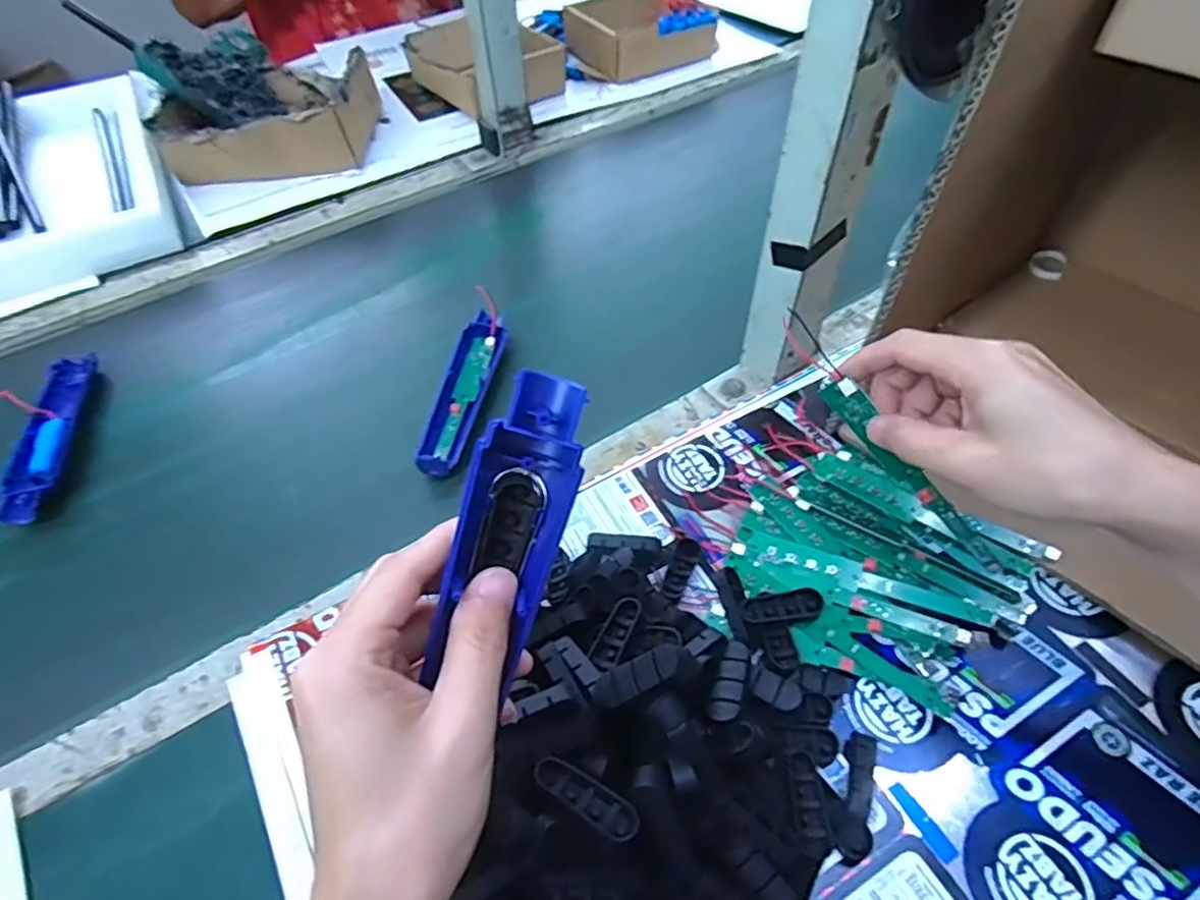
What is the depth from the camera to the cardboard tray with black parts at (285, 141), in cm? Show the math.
Edges: (158, 153), (381, 101)
Real size across the view ≈ 26.8 cm
Size in pixels = sqrt((381 - 158)^2 + (153 - 101)^2) = 229 px
Focal length ≈ 660 px
Depth = focal length * real size / size in pixels = 660 * 26.8 / 229 = 77.2 cm
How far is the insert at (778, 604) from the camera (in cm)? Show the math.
Edges: (742, 613), (824, 603)
Real size across the view ≈ 4.9 cm
Size in pixels = sqrt((824 - 742)^2 + (613 - 603)^2) = 83 px
Depth = focal length * real size / size in pixels = 660 * 4.9 / 83 = 39.0 cm
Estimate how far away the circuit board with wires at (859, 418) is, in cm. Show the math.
Edges: (784, 318), (991, 572)
Real size across the view ≈ 18.1 cm
Size in pixels = sqrt((991 - 784)^2 + (572 - 318)^2) = 328 px
Depth = focal length * real size / size in pixels = 660 * 18.1 / 328 = 36.4 cm
